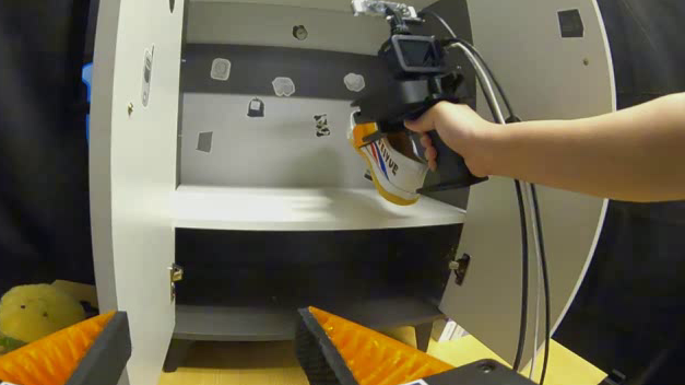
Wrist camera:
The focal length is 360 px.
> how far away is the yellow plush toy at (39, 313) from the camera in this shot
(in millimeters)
377 mm
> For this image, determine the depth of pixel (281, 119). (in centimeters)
71.7 cm
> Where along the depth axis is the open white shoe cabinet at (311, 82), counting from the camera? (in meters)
0.721 m
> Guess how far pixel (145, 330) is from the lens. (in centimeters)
26.1 cm
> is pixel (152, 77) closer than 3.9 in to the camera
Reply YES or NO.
NO
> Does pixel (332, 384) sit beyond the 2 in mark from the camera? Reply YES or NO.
YES
